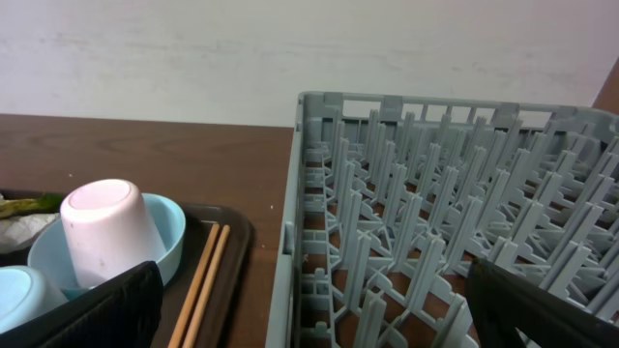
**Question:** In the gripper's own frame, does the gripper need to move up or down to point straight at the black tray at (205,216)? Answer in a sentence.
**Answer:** Shift down.

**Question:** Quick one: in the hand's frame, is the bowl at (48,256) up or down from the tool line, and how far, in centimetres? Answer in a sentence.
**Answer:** The gripper should go 10.4 centimeters down.

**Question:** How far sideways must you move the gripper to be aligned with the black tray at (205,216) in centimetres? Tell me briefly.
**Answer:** Best guess: 12.0 centimeters left.

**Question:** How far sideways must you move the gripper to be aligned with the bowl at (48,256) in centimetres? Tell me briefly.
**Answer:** Best guess: 22.1 centimeters left.

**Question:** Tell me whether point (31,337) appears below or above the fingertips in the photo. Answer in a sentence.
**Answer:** Point (31,337) appears below the fingertips in the photo.

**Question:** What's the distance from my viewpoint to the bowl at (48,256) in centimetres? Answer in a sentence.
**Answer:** The bowl at (48,256) sits about 26.5 centimeters away.

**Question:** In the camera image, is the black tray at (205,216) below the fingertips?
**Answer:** No.

